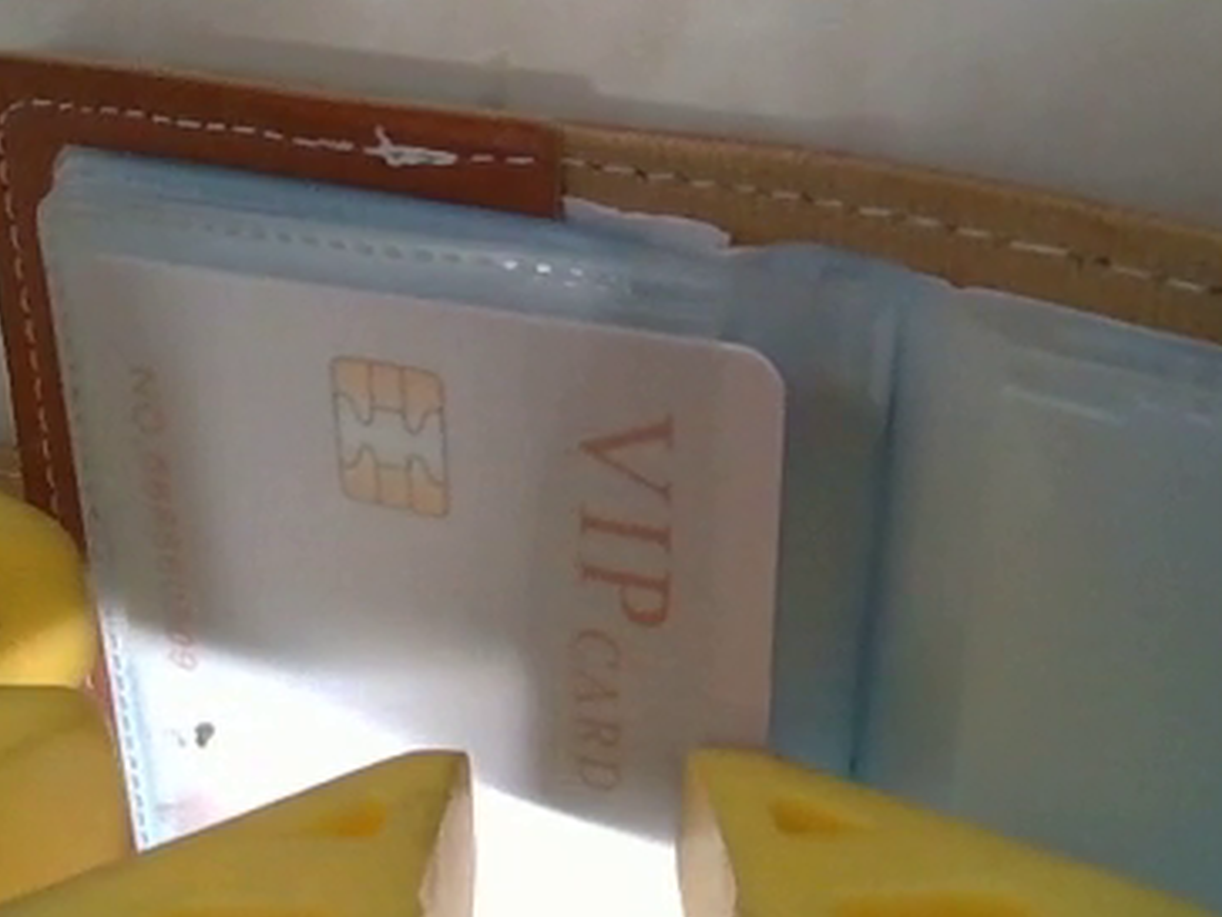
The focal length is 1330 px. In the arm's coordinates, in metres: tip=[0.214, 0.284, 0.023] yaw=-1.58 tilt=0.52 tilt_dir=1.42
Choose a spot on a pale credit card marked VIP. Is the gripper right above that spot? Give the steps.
Pale credit card marked VIP: at (511, 539)
Spot straight below the gripper: (606, 783)
Gap right in the image ≈ -0.007 m
Gap up in the image ≈ 0.019 m
Image right, in the arm's axes = (cos(yaw), sin(yaw)) = (cos(-1.58), sin(-1.58)) = (-0.009, -1.000)
Image up, in the arm's axes = (-sin(yaw), cos(yaw)) = (1.000, -0.009)
Move = gap right * image right + gap up * image up = -0.007 * (-0.009, -1.000) + 0.019 * (1.000, -0.009) = (0.019, 0.007) m
New position = tip + move = (0.214, 0.284) + (0.019, 0.007) = (0.233, 0.291) m
Distance to move = sqrt(0.019^2 + 0.007^2) = 0.02025 m
Lined up (within 0.02 m)? 0.02025 >= 0.02, so no
